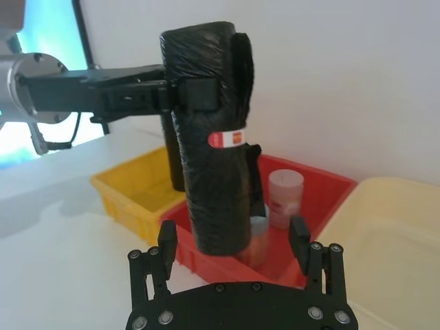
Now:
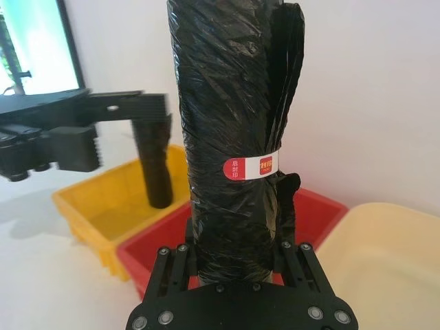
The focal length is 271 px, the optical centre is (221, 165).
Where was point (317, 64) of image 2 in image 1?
[300, 60]
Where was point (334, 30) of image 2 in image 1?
[313, 31]
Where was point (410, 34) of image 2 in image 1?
[374, 35]
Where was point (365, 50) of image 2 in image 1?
[339, 48]
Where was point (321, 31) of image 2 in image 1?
[302, 31]
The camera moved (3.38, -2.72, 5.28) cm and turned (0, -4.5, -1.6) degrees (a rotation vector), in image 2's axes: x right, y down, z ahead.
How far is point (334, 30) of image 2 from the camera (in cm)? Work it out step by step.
Same point in image 1: (313, 31)
Lens distortion: small
With the camera's turn undone = (313, 31) rotated by (0, 4.5, 1.6) degrees = (341, 30)
Parallax in x = 341 - 334 = 7 px, too small to triangulate
Depth ≈ 35.7 cm
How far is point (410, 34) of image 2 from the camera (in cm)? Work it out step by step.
Same point in image 1: (374, 35)
Lens distortion: small
With the camera's turn undone = (374, 35) rotated by (0, 4.5, 1.6) degrees = (407, 33)
Parallax in x = 407 - 410 = -3 px, too small to triangulate
Depth ≈ 30.4 cm
